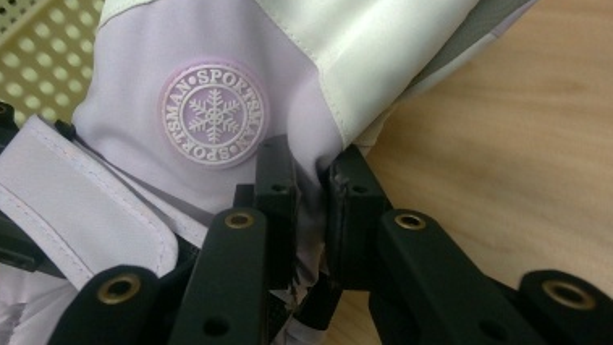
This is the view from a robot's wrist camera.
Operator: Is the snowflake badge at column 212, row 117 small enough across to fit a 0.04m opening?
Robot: yes
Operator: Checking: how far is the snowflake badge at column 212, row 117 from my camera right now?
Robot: The depth is 9.0cm.
